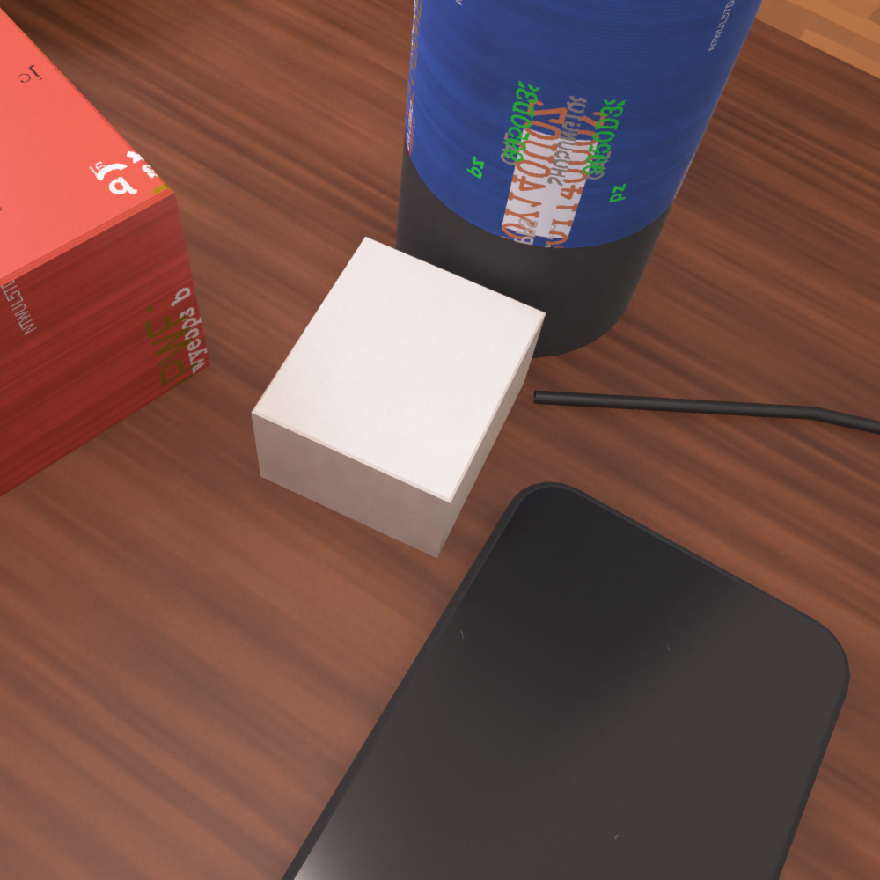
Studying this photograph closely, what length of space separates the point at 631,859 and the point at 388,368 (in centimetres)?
9.9

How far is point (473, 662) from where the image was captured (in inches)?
7.40

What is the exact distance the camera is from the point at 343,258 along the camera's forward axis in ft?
0.79

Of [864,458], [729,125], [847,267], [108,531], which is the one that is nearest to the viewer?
[108,531]

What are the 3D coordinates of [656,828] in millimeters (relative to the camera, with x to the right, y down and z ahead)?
(38, 69, 177)

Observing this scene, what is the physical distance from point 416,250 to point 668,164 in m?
0.06

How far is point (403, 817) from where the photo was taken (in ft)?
0.57

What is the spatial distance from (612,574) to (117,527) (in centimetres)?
10.0

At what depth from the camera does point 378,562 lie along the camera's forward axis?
0.20 meters

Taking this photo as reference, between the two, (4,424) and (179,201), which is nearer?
(4,424)

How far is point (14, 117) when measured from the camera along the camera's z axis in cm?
17.7

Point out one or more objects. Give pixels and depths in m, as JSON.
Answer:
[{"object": "block", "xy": [395, 394], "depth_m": 0.191}]

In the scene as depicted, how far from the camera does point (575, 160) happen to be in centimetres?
17.5

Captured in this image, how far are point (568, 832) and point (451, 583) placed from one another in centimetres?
5.3

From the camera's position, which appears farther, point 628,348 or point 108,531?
point 628,348

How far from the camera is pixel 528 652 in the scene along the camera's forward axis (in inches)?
7.47

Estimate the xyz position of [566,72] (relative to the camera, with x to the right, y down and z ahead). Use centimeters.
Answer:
(2.0, -5.9, 15.9)

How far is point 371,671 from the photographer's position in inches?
7.62
